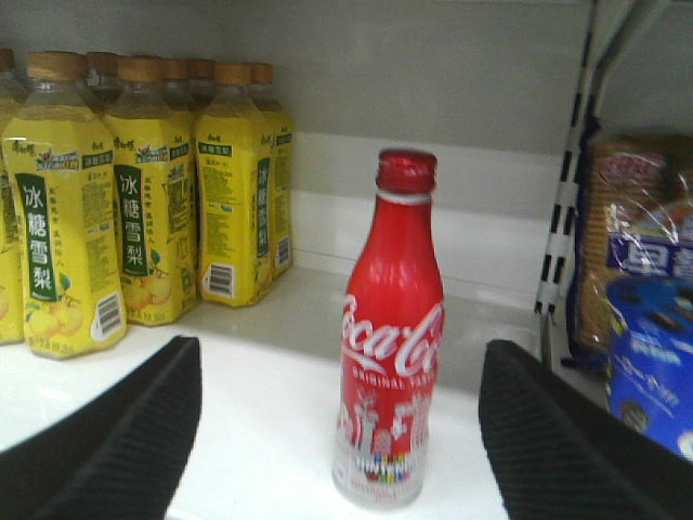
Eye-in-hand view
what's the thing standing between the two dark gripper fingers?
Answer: a red coca-cola bottle
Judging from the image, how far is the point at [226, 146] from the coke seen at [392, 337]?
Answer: 10.4 inches
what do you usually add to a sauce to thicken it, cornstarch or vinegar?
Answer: cornstarch
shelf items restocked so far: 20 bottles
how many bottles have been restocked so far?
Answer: 20 bottles have been restocked so far.
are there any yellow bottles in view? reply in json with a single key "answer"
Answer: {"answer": "yes"}
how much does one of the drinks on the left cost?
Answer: i can't tell the price from this photo.
